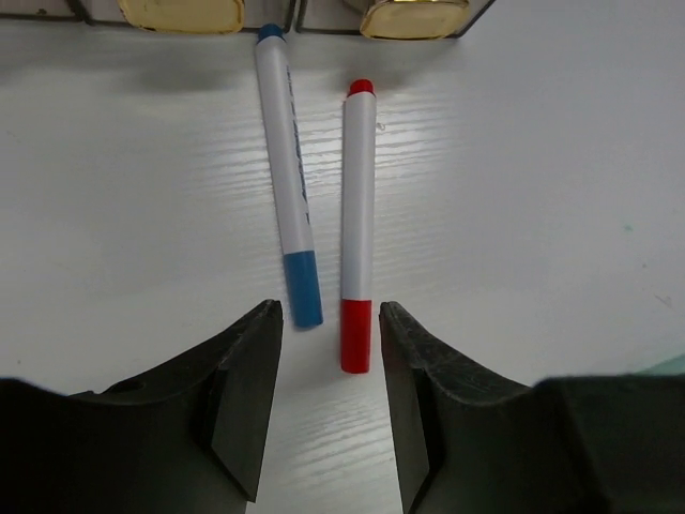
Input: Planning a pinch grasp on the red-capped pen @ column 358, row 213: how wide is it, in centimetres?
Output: 1.4 centimetres
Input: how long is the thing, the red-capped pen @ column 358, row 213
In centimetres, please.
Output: 12.5 centimetres
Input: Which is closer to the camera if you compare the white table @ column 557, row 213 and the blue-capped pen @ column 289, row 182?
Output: the blue-capped pen
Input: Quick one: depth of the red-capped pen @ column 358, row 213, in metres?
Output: 0.180 metres
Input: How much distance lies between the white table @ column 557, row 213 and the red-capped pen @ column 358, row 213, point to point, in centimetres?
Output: 10.2 centimetres
